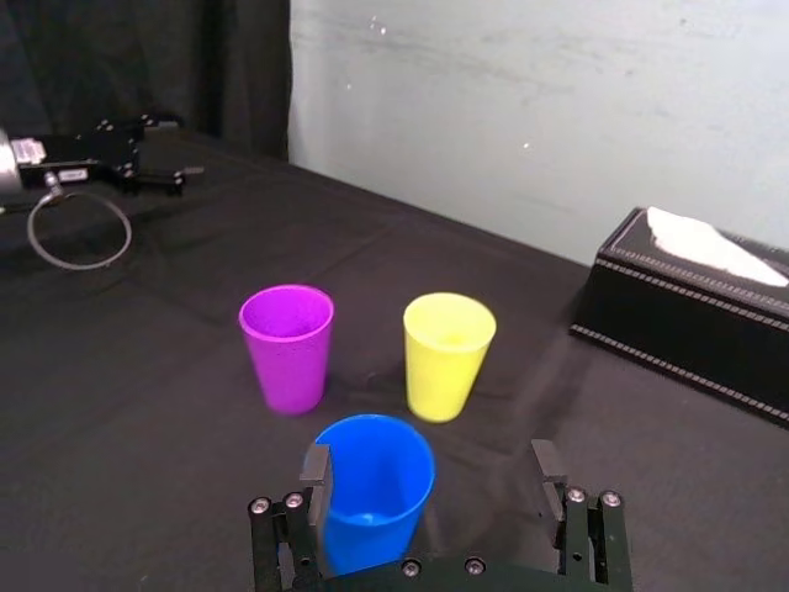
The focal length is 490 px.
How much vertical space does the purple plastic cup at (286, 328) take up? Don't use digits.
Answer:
Eight centimetres
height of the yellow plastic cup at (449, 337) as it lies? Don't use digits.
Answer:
Eight centimetres
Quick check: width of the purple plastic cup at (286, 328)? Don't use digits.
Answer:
Five centimetres
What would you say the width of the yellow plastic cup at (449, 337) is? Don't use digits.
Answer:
Five centimetres
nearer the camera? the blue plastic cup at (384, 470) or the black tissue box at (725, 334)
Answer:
The blue plastic cup
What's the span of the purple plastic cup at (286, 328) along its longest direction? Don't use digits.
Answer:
Nine centimetres
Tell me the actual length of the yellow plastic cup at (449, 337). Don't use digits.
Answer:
Ten centimetres
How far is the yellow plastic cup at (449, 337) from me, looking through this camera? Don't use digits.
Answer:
Thirty-eight centimetres
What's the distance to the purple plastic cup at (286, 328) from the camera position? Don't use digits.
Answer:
Thirty-eight centimetres
